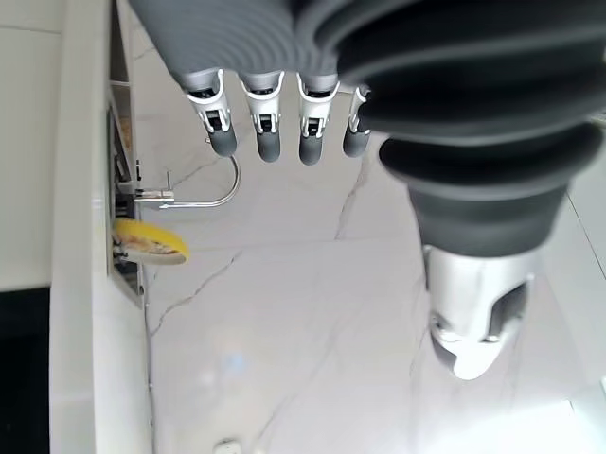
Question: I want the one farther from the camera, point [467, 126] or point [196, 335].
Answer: Point [196, 335].

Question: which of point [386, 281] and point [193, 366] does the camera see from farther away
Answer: Point [386, 281].

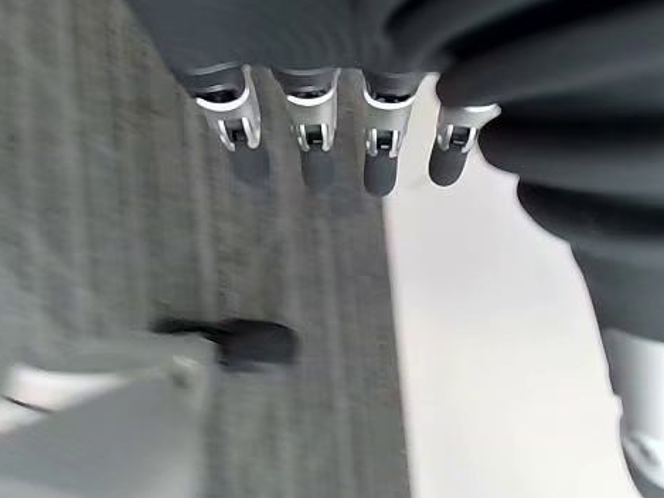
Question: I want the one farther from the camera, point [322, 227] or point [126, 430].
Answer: Point [322, 227].

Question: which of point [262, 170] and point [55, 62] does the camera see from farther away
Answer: Point [55, 62].

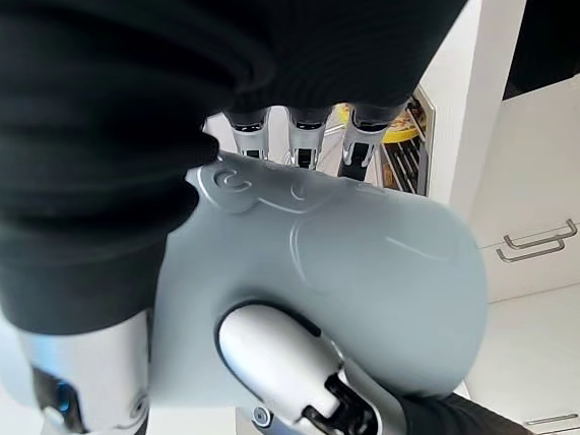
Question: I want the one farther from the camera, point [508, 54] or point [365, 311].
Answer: Point [508, 54].

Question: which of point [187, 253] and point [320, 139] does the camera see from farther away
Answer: Point [320, 139].

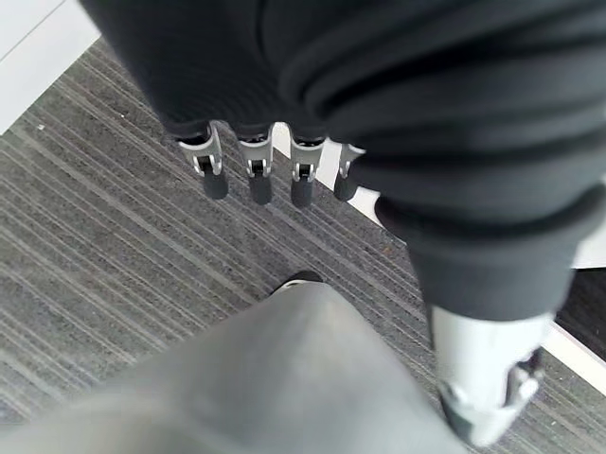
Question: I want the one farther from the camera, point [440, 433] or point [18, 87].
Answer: Point [18, 87].

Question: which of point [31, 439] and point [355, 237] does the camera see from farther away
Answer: Point [355, 237].

